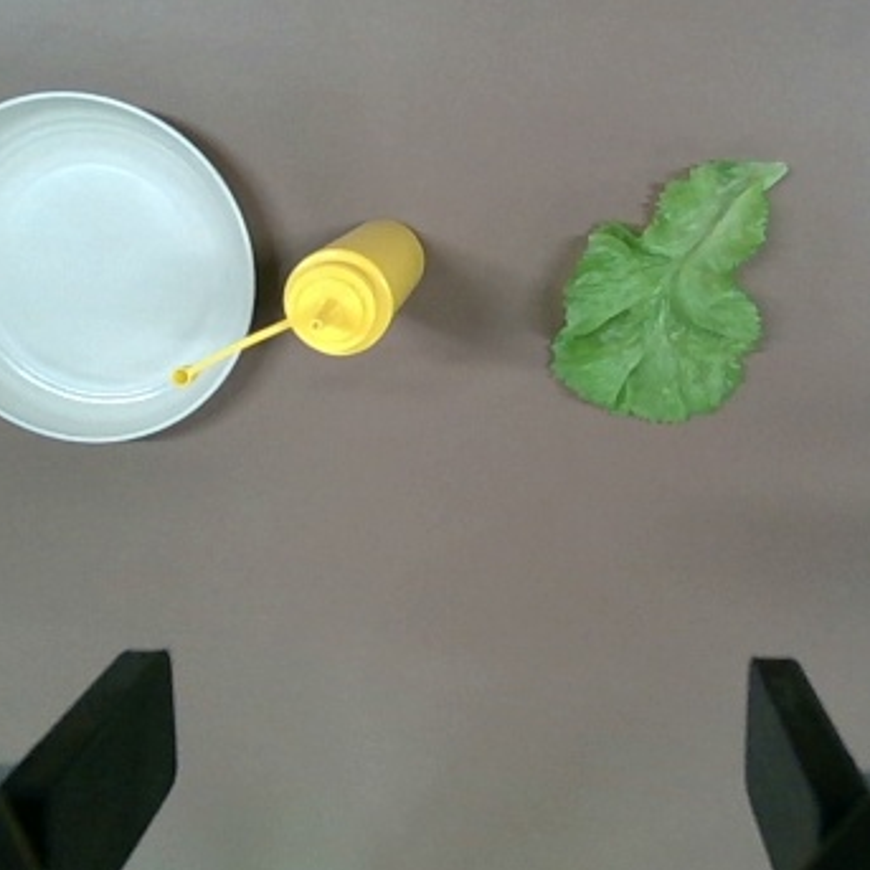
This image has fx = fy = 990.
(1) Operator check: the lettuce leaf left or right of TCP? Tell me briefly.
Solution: From what I can see, right.
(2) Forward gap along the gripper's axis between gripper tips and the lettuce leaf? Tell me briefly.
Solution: About 40.2cm, forward only.
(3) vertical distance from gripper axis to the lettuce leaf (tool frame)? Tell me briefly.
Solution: About 0.9cm up.
